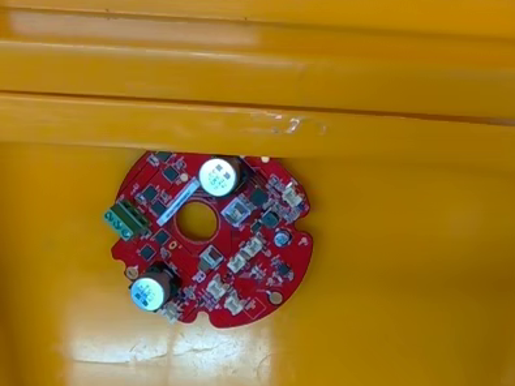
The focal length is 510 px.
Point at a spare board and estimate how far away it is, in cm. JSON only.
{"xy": [209, 236], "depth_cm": 23.8}
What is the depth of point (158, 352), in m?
0.272
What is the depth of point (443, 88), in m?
0.151
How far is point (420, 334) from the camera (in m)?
0.266
